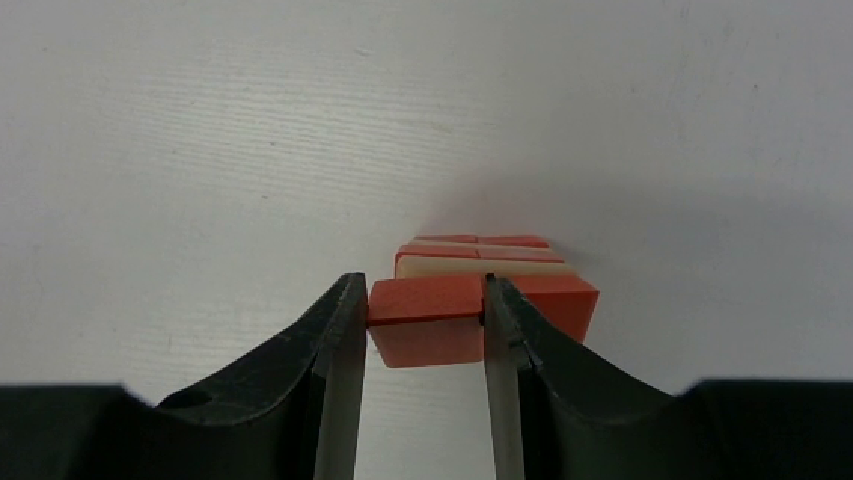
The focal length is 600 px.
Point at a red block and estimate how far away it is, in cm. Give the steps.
Pixel: (565, 299)
Endpoints: (529, 276), (591, 318)
Apparent size = sqrt((591 - 529)**2 + (318 - 276)**2) = 75 px
Physical size ~ 2.1 cm
Depth = focal length * physical size / apparent size = 600 * 2.1 / 75 = 16.8 cm
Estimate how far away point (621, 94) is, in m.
0.274
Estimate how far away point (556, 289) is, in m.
0.166
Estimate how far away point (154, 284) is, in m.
0.286
